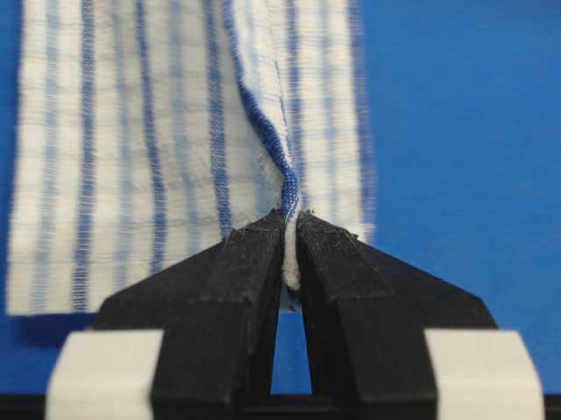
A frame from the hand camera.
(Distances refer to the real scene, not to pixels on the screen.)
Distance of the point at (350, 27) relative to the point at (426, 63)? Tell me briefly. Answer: Approximately 1.5 inches.
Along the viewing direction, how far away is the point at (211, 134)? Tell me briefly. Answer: 8.2 inches from the camera.
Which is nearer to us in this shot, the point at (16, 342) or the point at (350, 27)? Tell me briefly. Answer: The point at (16, 342) sits closer.
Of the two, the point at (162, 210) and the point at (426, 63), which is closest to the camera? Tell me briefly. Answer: The nearer one is the point at (162, 210).
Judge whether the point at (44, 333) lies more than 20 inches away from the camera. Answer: no
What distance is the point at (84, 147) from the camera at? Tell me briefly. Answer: 8.4 inches.
